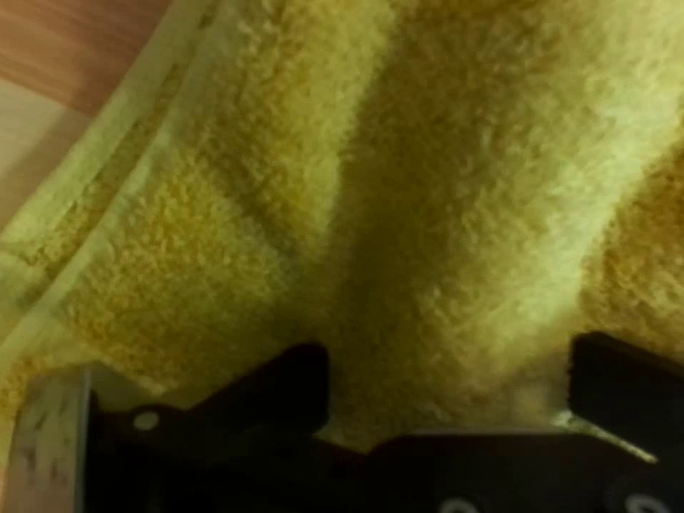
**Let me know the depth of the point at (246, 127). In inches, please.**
The z-distance from the camera to the point at (246, 127) is 4.3 inches.

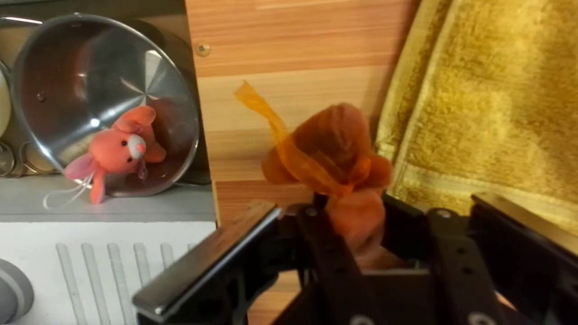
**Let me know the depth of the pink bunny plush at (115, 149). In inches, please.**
The z-distance from the camera to the pink bunny plush at (115, 149) is 9.7 inches.

